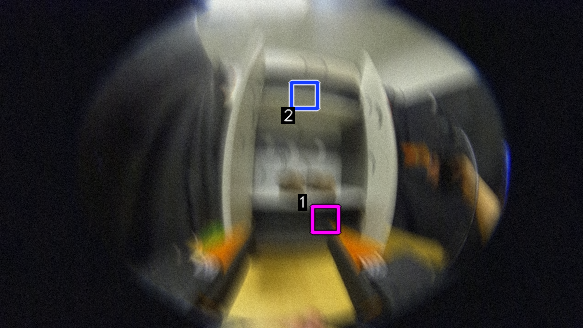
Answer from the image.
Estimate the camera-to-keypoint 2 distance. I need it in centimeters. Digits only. 78.9
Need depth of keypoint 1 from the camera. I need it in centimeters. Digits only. 74.4
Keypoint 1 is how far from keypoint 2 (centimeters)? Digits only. 83.2
